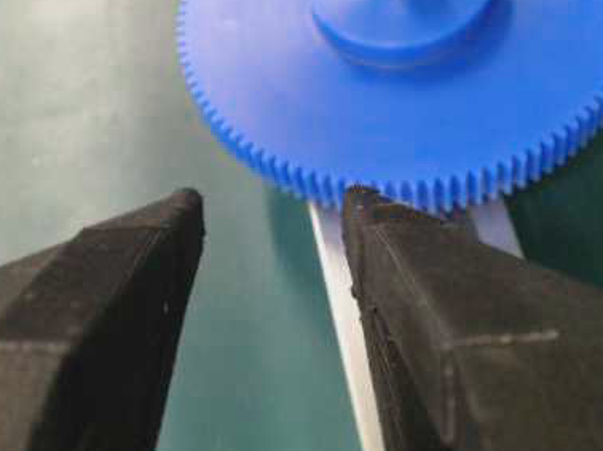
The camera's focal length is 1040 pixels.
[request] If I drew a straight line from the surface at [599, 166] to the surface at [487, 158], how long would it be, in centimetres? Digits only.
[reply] 6.9
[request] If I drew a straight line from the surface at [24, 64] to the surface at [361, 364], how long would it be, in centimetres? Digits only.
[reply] 19.7
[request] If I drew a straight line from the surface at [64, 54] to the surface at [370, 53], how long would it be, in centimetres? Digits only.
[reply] 15.4
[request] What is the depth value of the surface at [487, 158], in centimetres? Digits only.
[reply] 29.9
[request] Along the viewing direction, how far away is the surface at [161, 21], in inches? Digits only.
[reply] 16.4
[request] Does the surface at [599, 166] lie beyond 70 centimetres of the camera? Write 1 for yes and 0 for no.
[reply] 0
